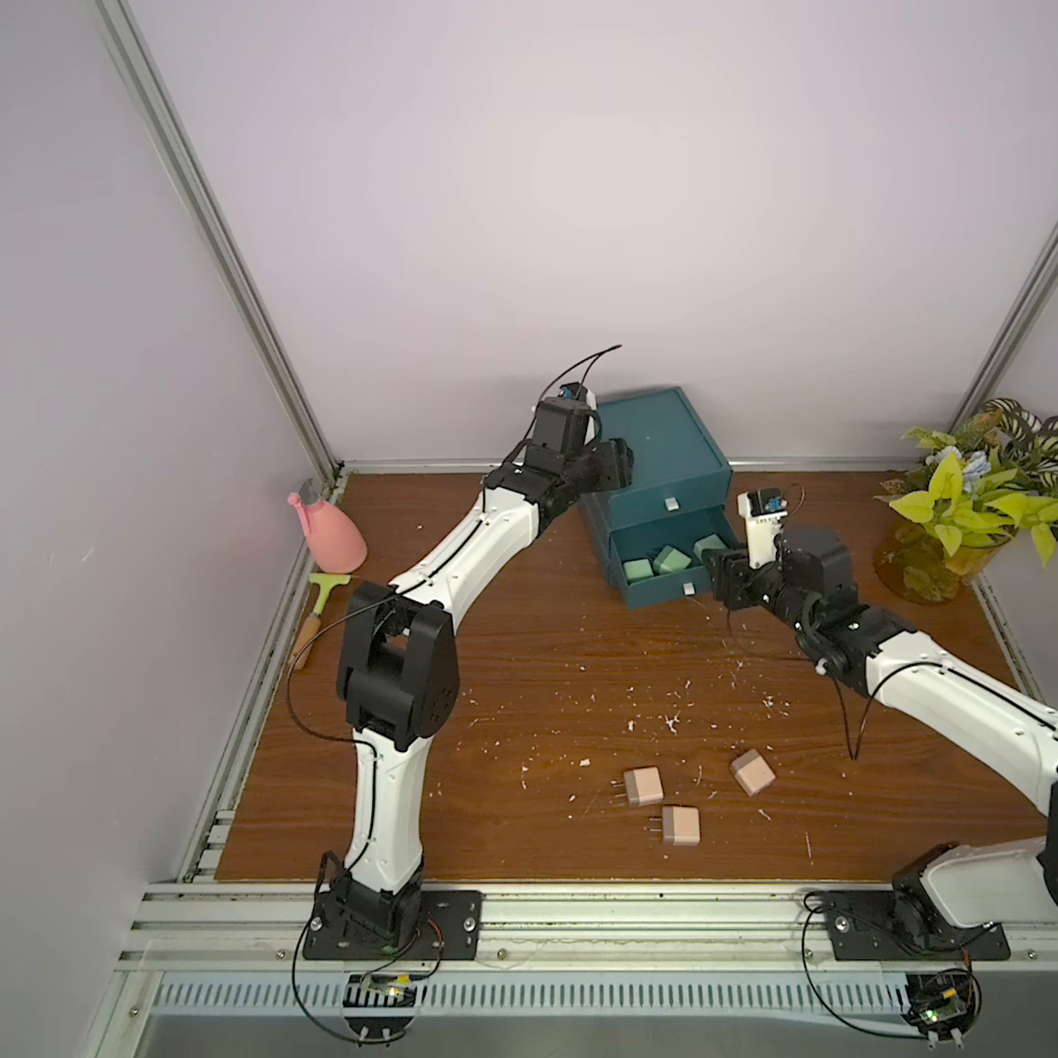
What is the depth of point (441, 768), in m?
0.872
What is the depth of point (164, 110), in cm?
78.0
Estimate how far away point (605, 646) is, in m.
0.990
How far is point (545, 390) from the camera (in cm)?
73.3
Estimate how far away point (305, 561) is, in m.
1.160
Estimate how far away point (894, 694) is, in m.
0.575
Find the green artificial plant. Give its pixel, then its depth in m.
(1002, 469), 0.869 m
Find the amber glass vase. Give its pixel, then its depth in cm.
(942, 545), 80.0 cm
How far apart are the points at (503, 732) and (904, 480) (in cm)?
70.1
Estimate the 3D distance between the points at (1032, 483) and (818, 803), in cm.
53.4
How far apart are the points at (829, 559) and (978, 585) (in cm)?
65.7
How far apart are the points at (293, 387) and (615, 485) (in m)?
0.634
